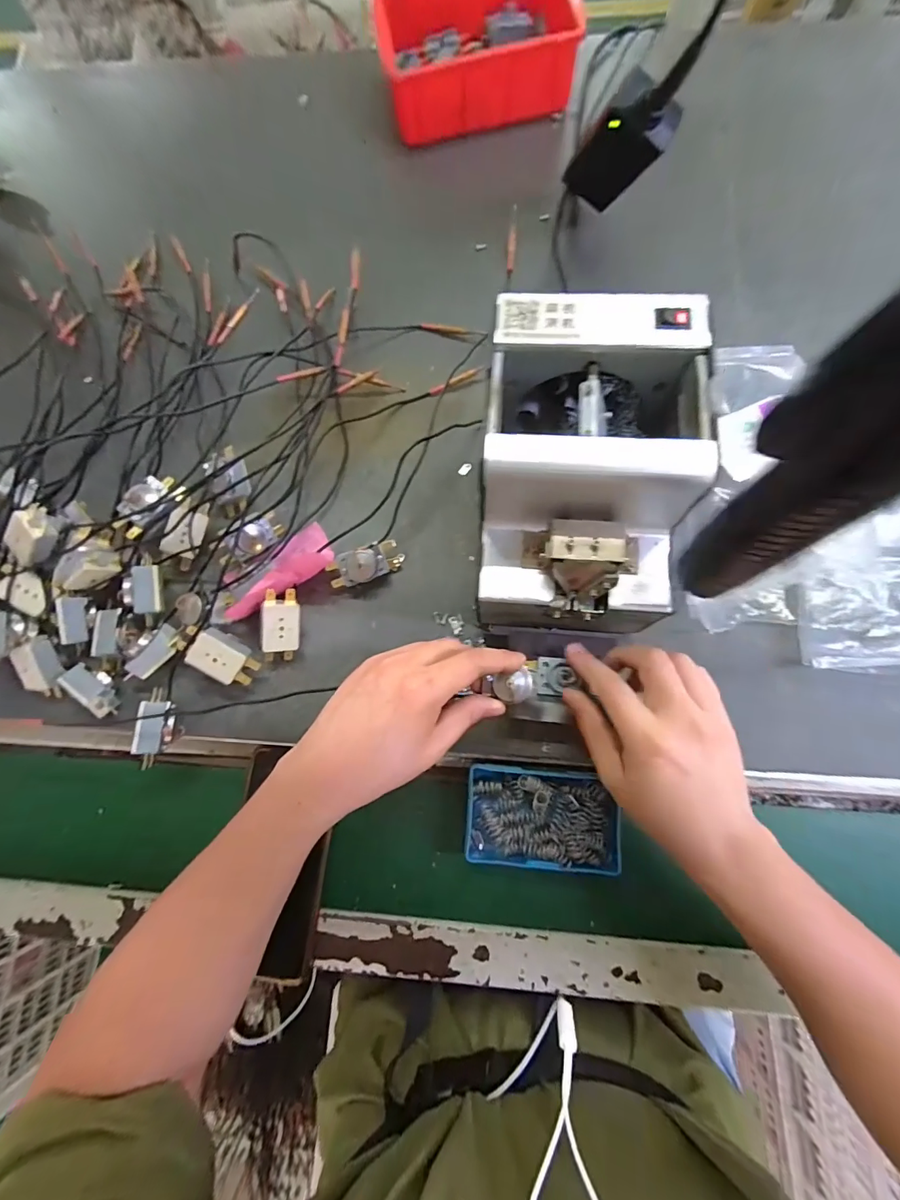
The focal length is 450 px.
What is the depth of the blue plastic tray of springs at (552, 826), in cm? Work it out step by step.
Opposite edges: (466, 812), (620, 826)
True size ≈ 11.9 cm
Size in the image = sqrt((620 - 466)^2 + (826 - 812)^2) = 155 px
Depth = focal length * true size / size in the image = 450 * 11.9 / 155 = 34.5 cm
